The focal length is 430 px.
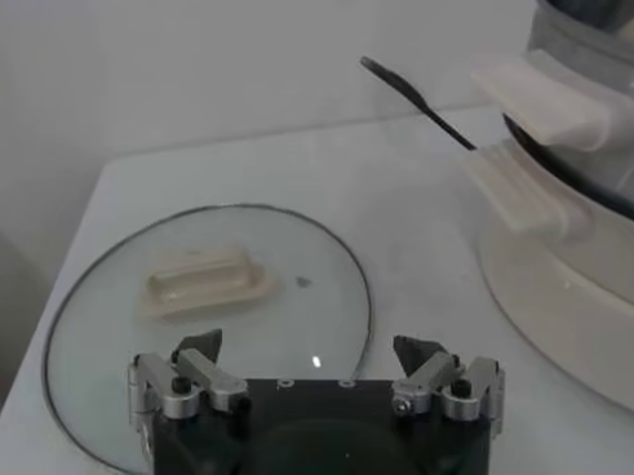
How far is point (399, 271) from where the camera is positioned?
0.392 meters

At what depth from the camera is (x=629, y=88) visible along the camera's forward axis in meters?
0.203

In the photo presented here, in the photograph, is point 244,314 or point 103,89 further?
point 103,89

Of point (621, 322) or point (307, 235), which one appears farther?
point (307, 235)

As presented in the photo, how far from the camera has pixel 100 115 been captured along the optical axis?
1.726 ft

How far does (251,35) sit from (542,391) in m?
0.464

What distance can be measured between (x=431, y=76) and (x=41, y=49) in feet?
1.588

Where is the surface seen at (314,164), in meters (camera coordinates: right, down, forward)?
(-0.004, -0.089, 0.524)

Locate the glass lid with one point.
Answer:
[131, 350]

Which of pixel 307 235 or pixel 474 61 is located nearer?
pixel 307 235

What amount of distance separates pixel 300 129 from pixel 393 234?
0.237 meters

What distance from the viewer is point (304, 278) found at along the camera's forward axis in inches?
15.15

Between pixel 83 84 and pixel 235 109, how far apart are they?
0.188 metres

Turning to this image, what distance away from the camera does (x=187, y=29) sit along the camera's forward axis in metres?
0.484

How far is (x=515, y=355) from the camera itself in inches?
12.81

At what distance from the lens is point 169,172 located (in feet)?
1.729

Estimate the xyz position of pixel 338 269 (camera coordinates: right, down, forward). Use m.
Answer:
(0.019, 0.029, 0.392)

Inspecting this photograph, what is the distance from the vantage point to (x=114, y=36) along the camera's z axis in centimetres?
47.5
